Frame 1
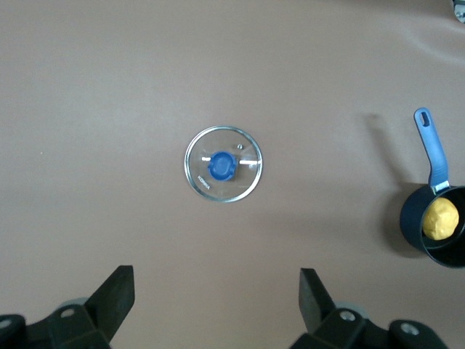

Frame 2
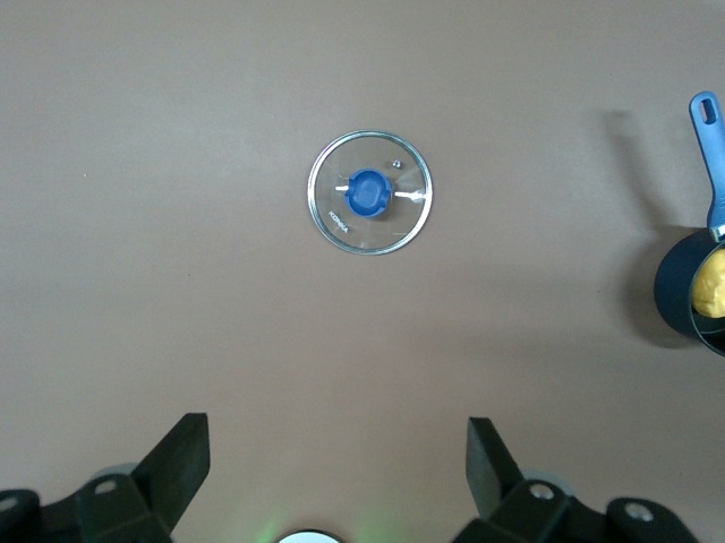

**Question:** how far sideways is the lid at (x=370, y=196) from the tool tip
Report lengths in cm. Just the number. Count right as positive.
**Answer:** 1.6

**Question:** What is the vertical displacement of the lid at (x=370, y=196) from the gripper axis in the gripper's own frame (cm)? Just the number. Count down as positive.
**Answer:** -12.9

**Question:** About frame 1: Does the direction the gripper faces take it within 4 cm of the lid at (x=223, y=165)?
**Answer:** No.

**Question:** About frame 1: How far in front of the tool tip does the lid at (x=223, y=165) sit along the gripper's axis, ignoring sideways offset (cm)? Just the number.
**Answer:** 41.6

